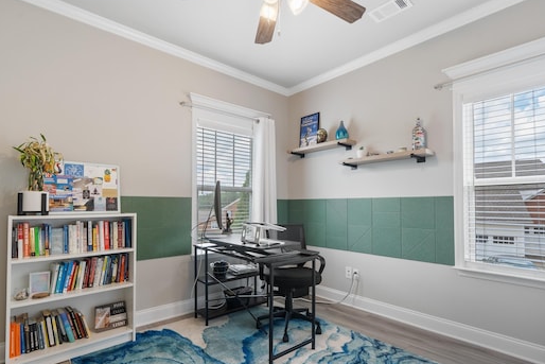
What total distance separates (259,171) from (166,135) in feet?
3.79

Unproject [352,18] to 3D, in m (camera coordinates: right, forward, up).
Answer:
(0.50, 1.89, 1.01)

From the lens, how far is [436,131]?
8.93 feet

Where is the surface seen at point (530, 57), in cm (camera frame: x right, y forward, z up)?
(191, 225, 91)

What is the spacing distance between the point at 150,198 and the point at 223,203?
2.88 feet

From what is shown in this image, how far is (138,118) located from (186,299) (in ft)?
6.17

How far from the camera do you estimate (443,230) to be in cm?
262

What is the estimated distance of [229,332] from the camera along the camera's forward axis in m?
2.53

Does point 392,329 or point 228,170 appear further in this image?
point 228,170

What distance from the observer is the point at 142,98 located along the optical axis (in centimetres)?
285

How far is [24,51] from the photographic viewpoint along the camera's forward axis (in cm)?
229

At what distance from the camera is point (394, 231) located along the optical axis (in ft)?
9.64

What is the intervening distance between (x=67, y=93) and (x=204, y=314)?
2.33m

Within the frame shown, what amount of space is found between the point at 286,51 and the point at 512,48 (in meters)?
1.92

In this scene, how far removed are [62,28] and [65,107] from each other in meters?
0.66

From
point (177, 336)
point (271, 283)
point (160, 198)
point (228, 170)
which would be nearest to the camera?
point (271, 283)

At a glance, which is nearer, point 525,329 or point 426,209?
point 525,329

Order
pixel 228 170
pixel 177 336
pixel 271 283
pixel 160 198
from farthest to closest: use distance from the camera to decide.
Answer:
1. pixel 228 170
2. pixel 160 198
3. pixel 177 336
4. pixel 271 283

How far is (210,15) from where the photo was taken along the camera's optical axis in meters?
2.59

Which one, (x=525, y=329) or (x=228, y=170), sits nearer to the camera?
(x=525, y=329)

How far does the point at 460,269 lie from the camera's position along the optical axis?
248 centimetres

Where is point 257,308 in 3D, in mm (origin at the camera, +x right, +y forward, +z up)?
(-169, 3093, -1383)

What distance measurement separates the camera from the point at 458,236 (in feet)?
8.30
